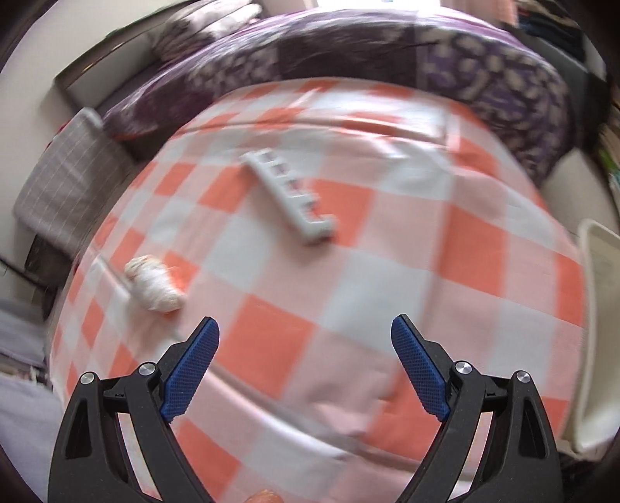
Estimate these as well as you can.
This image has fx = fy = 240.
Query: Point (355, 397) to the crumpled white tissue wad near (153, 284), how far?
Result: About 6.6 in apart.
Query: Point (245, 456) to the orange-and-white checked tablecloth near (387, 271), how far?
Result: About 6.1 in apart.
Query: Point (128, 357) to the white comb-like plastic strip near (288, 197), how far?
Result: About 8.3 in apart.
